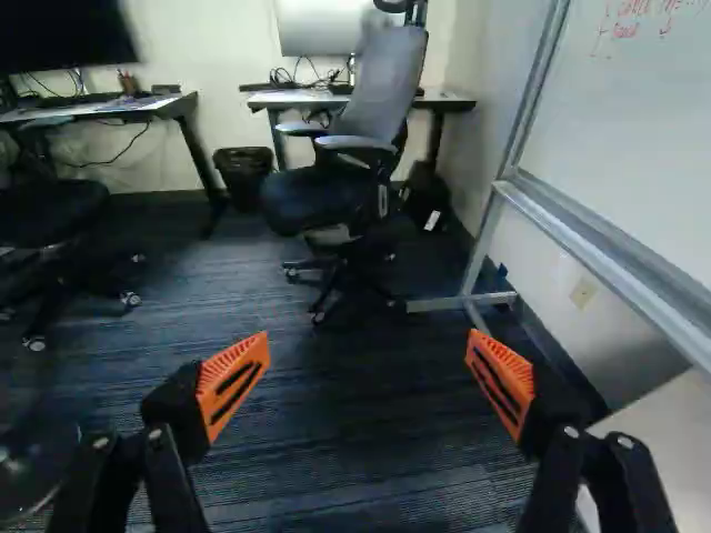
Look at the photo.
<question>From the camera's viewpoint, is the dark striped carpet @ [356, 445] closer in than the small black bin @ [243, 176]?</question>
<answer>Yes.</answer>
<question>For the log: distance between the dark striped carpet @ [356, 445] and the small black bin @ [243, 176], in metres?</question>
<answer>Around 1.741m.</answer>
<question>Point [661, 435] or point [242, 501]: which one is nearer the camera?</question>
<answer>Point [661, 435].</answer>
